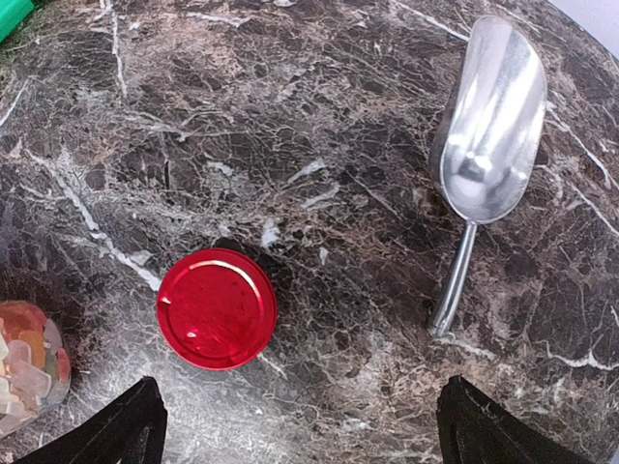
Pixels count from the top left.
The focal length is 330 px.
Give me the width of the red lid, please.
approx. 61 mm
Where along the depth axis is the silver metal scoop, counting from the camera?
approx. 146 mm
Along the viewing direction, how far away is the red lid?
approx. 160 mm
